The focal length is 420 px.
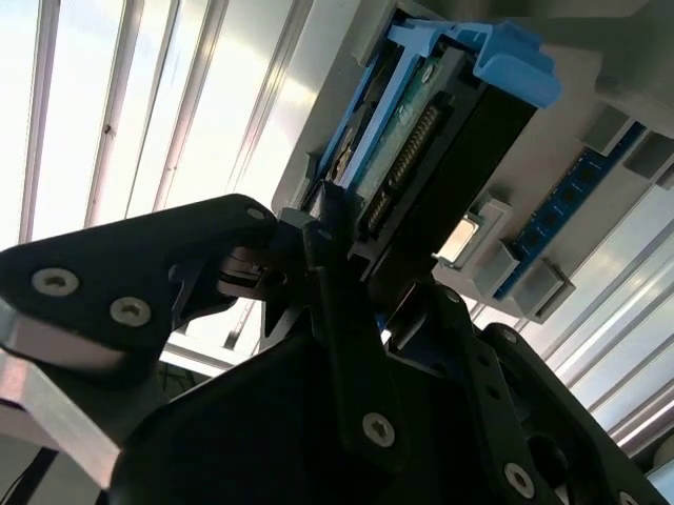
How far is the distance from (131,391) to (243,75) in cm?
20.8

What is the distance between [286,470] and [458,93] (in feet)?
0.267

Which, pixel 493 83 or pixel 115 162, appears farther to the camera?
pixel 115 162

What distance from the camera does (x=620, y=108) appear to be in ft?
0.360

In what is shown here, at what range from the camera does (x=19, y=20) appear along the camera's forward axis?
0.220 metres

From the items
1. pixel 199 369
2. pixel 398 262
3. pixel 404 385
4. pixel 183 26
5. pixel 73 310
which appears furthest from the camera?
pixel 199 369

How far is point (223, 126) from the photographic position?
24.9cm

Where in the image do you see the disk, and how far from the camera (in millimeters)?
(421, 137), 99 millimeters

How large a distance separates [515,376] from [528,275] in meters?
0.208

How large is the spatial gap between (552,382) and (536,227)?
0.588ft

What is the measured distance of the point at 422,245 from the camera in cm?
10.4

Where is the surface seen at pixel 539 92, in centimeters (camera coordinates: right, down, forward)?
(4.2, -3.3, 8.5)

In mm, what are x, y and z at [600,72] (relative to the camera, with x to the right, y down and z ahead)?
(72, -49, 112)

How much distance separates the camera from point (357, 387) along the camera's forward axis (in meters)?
0.070

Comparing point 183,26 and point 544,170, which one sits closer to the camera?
point 183,26

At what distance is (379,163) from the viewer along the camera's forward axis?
131mm

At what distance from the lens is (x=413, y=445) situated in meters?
0.073

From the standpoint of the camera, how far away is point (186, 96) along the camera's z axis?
24.0cm
